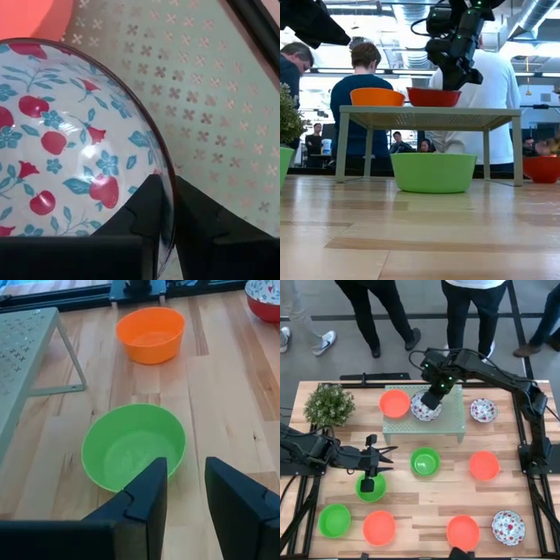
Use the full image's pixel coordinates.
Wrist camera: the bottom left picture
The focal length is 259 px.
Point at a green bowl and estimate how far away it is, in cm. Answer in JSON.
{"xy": [133, 445], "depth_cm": 34.1}
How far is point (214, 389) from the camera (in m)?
0.39
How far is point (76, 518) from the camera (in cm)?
29.2
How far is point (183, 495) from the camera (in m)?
0.29
